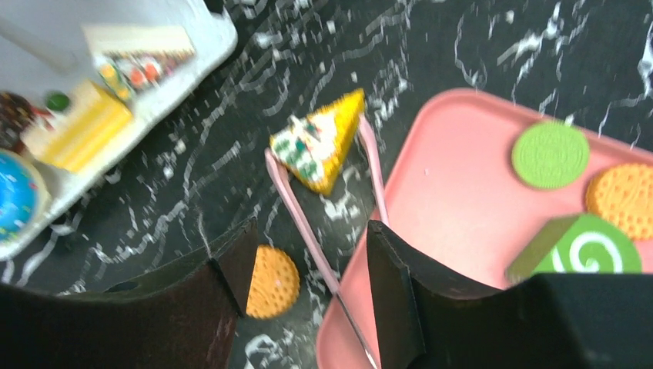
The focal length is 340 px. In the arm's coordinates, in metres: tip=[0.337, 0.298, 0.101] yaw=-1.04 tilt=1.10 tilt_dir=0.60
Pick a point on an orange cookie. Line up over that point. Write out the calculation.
Orange cookie: pixel (624, 200)
Going straight down, the gripper lands at: (332, 239)
Error right in the picture ≈ 0.183 m
Error up in the picture ≈ 0.019 m
Picture right, in the arm's axes = (cos(yaw), sin(yaw)) = (cos(-1.04), sin(-1.04)) = (0.506, -0.862)
Picture up, in the arm's axes = (-sin(yaw), cos(yaw)) = (0.862, 0.506)
Move = error right · picture right + error up · picture up = 0.183 · (0.506, -0.862) + 0.019 · (0.862, 0.506) = (0.109, -0.148) m
New position = tip + move = (0.337, 0.298) + (0.109, -0.148) = (0.446, 0.150) m
Length of the move = √(0.109² + (-0.148)²) = 0.184 m
Lined up to begin with (within 0.02 m)? 0.184 ≥ 0.02, so no
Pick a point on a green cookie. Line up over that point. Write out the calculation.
Green cookie: pixel (550, 154)
Going straight down, the gripper lands at: (332, 239)
Error right in the picture ≈ 0.143 m
Error up in the picture ≈ 0.050 m
Picture right, in the arm's axes = (cos(yaw), sin(yaw)) = (cos(-1.04), sin(-1.04)) = (0.506, -0.862)
Picture up, in the arm's axes = (-sin(yaw), cos(yaw)) = (0.862, 0.506)
Move = error right · picture right + error up · picture up = 0.143 · (0.506, -0.862) + 0.050 · (0.862, 0.506) = (0.115, -0.098) m
New position = tip + move = (0.337, 0.298) + (0.115, -0.098) = (0.452, 0.200) m
Length of the move = √(0.115² + (-0.098)²) = 0.151 m
Lined up to begin with (within 0.02 m)? 0.151 ≥ 0.02, so no
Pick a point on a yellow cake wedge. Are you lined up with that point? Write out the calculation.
Yellow cake wedge: pixel (319, 150)
Going straight down, the gripper lands at: (332, 239)
Error right in the picture ≈ -0.004 m
Error up in the picture ≈ 0.053 m
Picture right, in the arm's axes = (cos(yaw), sin(yaw)) = (cos(-1.04), sin(-1.04)) = (0.506, -0.862)
Picture up, in the arm's axes = (-sin(yaw), cos(yaw)) = (0.862, 0.506)
Move = error right · picture right + error up · picture up = -0.004 · (0.506, -0.862) + 0.053 · (0.862, 0.506) = (0.044, 0.030) m
New position = tip + move = (0.337, 0.298) + (0.044, 0.030) = (0.381, 0.328) m
Length of the move = √(0.044² + 0.030²) = 0.053 m
Lined up (within 0.02 m)? 0.053 ≥ 0.02, so no
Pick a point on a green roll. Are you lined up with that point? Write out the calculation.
Green roll: pixel (589, 246)
Going straight down, the gripper lands at: (332, 239)
Error right in the picture ≈ 0.146 m
Error up in the picture ≈ -0.009 m
Picture right, in the arm's axes = (cos(yaw), sin(yaw)) = (cos(-1.04), sin(-1.04)) = (0.506, -0.862)
Picture up, in the arm's axes = (-sin(yaw), cos(yaw)) = (0.862, 0.506)
Move = error right · picture right + error up · picture up = 0.146 · (0.506, -0.862) + (-0.009) · (0.862, 0.506) = (0.066, -0.130) m
New position = tip + move = (0.337, 0.298) + (0.066, -0.130) = (0.403, 0.168) m
Length of the move = √(0.066² + (-0.130)²) = 0.146 m
Lined up (within 0.02 m)? 0.146 ≥ 0.02, so no
